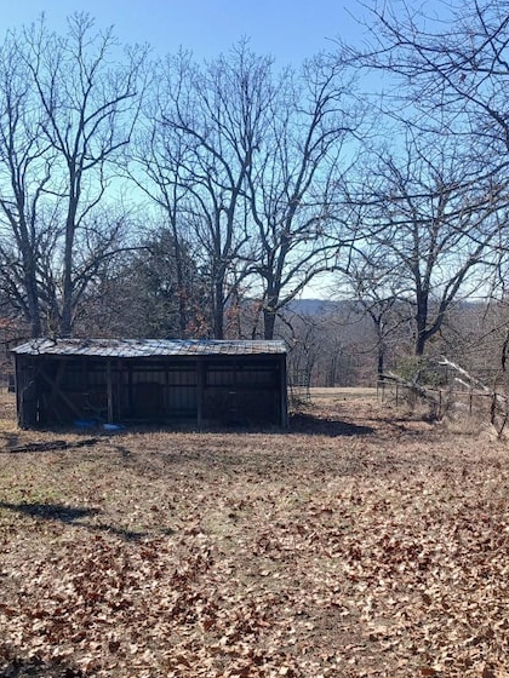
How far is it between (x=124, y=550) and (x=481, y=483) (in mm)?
6457

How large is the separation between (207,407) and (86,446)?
619 cm

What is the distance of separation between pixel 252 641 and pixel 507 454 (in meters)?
10.7

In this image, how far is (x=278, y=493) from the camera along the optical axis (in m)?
11.7

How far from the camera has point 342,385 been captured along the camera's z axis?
175ft

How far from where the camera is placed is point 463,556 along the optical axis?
7653 mm

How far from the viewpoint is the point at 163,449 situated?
17051mm

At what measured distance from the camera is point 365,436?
20.8m

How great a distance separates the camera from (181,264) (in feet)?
127

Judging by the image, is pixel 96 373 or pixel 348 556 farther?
pixel 96 373

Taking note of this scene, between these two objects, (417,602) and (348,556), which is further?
(348,556)

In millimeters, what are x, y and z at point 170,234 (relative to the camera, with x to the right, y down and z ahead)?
(-4618, -5734, 39592)

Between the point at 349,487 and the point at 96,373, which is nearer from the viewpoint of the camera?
the point at 349,487

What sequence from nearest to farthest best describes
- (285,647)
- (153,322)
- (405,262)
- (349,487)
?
(405,262)
(285,647)
(349,487)
(153,322)

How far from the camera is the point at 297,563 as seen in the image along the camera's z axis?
309 inches

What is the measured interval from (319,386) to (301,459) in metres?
36.8

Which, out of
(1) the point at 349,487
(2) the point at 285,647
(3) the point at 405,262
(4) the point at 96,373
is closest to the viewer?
(3) the point at 405,262

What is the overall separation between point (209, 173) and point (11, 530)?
29979 mm

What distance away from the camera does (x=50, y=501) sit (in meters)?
11.4

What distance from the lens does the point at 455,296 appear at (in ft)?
16.1

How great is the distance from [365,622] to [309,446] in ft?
39.3

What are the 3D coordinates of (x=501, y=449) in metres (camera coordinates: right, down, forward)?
(5.79, 2.59, 15.71)

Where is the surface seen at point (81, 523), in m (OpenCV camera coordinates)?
(-2.48, 2.67, 9.95)
